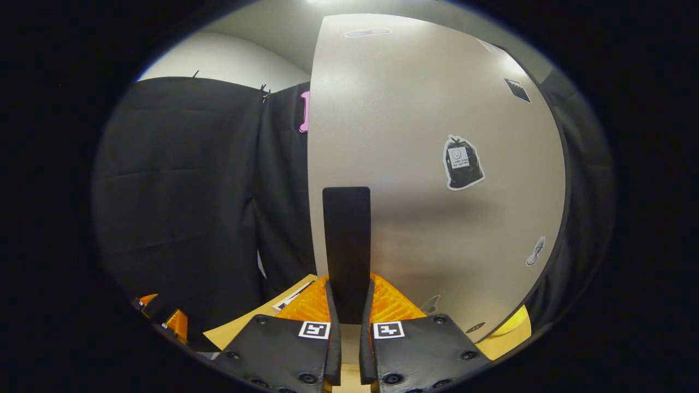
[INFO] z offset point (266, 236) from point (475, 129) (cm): 86
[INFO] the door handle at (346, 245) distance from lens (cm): 11
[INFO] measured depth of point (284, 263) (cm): 97
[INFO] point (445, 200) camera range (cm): 15
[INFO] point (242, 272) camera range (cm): 91
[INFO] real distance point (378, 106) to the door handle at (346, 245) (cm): 14
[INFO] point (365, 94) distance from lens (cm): 14
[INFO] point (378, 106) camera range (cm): 14
